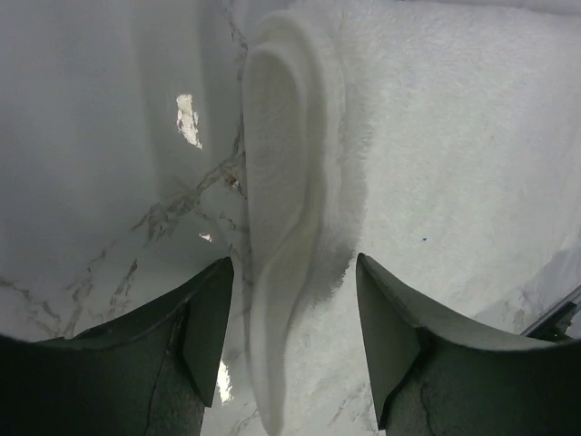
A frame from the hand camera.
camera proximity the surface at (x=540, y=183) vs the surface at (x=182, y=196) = surface at (x=182, y=196)
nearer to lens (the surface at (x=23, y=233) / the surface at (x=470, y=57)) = surface at (x=23, y=233)
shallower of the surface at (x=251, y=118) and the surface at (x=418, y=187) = surface at (x=251, y=118)
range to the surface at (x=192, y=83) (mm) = 117
